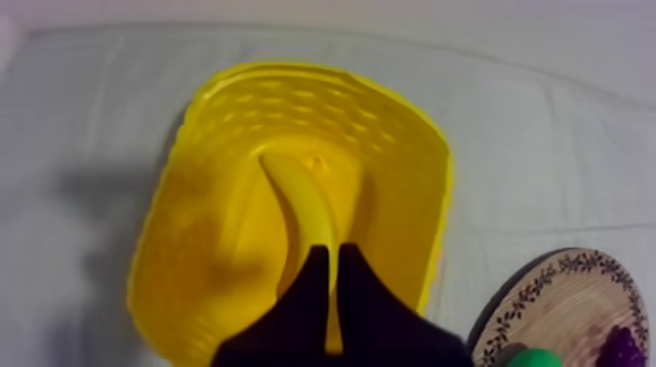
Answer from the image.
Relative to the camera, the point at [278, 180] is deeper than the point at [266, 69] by 2.9 in.
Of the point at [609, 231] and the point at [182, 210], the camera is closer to the point at [182, 210].
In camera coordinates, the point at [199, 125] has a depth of 10.2 in.
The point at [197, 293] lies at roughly 10.9 in from the camera.
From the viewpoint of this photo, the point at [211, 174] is 11.8 in away.
